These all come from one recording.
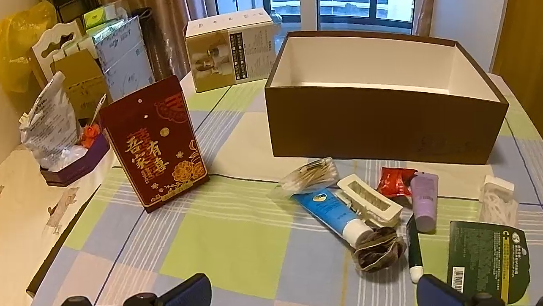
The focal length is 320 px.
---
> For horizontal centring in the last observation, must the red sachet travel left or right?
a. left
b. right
a
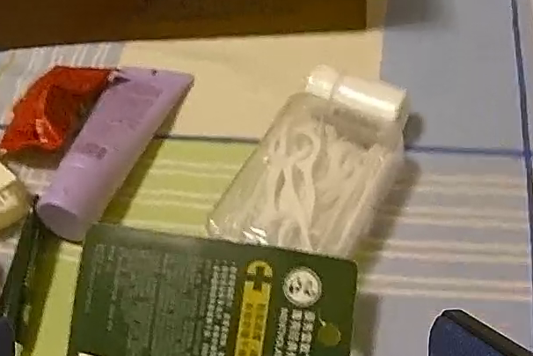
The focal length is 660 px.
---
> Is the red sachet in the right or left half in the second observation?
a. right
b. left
b
